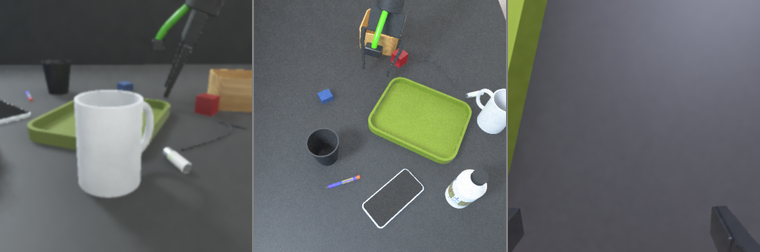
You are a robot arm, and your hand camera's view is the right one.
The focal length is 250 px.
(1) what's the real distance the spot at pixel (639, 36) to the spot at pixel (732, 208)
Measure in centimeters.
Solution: approximately 9.7 cm
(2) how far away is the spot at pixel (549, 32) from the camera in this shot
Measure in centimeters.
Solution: approximately 12.3 cm
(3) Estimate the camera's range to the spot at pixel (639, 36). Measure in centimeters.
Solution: approximately 12.5 cm
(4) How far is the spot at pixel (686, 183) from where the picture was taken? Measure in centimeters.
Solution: approximately 11.8 cm
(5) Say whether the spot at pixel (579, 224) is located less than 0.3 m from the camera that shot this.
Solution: yes
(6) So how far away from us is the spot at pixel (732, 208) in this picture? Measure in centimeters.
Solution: approximately 11.7 cm
